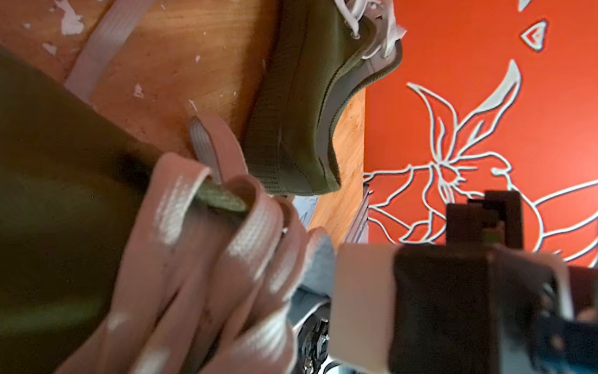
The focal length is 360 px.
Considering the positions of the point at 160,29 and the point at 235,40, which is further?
the point at 235,40

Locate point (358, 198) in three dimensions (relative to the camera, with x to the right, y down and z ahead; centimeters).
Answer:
(11.0, 1.7, 70.8)

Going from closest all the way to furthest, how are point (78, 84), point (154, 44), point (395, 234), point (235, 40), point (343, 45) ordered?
point (78, 84), point (154, 44), point (235, 40), point (343, 45), point (395, 234)

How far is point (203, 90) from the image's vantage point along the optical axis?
0.726 ft

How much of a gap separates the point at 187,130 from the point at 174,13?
2.44 inches

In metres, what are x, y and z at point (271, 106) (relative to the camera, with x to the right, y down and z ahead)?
(-0.021, -0.056, 0.263)

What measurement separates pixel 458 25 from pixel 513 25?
80 mm

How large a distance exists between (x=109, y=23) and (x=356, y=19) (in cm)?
19.0

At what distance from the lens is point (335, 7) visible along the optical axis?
268 mm

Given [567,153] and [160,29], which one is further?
[567,153]

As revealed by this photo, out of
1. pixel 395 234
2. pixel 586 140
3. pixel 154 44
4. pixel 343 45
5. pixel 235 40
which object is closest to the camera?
pixel 154 44

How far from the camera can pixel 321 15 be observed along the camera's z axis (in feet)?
0.875

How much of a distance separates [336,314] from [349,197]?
515 millimetres

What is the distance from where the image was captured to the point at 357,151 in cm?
64.6

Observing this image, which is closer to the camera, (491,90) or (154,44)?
(154,44)

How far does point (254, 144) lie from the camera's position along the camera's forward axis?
26.4cm

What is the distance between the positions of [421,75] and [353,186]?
234 millimetres

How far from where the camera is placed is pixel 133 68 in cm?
16.8

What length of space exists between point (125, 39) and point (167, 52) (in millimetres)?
29

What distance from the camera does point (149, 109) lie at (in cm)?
18.2

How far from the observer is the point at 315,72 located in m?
0.260

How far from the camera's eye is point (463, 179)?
728mm

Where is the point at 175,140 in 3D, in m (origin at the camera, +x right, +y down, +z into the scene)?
(-0.072, -0.025, 0.204)
